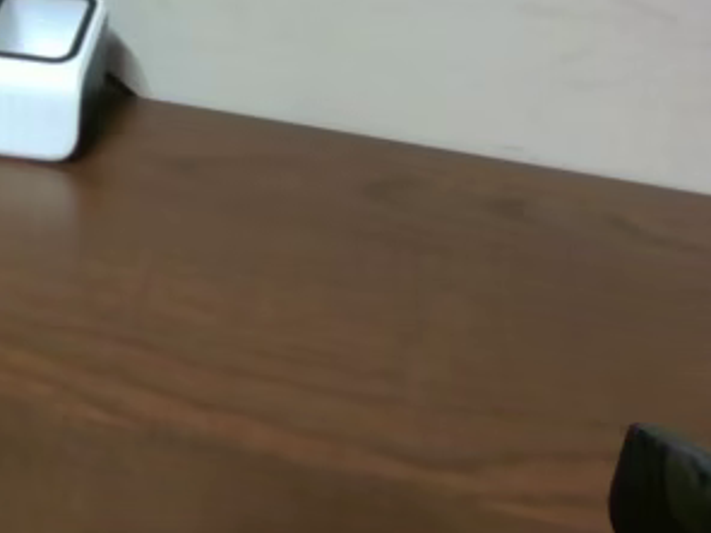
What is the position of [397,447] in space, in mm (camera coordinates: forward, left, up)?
(341, -16, -76)

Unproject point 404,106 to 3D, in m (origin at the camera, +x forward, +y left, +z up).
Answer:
(0.591, -0.035, 0.119)

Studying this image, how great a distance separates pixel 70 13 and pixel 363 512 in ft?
1.26

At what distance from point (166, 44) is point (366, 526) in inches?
16.02

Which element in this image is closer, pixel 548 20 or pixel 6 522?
pixel 6 522

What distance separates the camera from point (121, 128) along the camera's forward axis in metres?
0.55

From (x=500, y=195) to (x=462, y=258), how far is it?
0.10m

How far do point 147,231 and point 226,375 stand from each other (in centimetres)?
12.6

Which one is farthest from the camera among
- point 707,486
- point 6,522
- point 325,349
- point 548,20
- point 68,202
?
point 548,20

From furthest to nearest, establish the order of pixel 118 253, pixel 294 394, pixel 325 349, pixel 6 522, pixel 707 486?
pixel 118 253 > pixel 325 349 > pixel 294 394 > pixel 6 522 > pixel 707 486

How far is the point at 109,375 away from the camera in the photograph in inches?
13.35

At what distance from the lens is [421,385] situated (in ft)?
1.24

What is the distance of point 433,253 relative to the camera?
47.9cm

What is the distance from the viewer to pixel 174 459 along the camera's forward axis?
0.31 meters

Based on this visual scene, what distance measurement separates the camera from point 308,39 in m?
0.57

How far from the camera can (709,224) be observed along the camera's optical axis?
1.887 feet

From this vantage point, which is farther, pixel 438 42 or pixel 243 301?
pixel 438 42

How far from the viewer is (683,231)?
0.56 metres

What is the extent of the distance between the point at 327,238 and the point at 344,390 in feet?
0.42

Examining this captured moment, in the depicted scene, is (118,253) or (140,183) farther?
(140,183)

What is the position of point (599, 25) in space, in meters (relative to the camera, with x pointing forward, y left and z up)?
(0.554, -0.161, 0.164)

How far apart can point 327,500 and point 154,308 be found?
0.14 metres

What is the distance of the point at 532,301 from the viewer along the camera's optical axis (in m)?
0.45
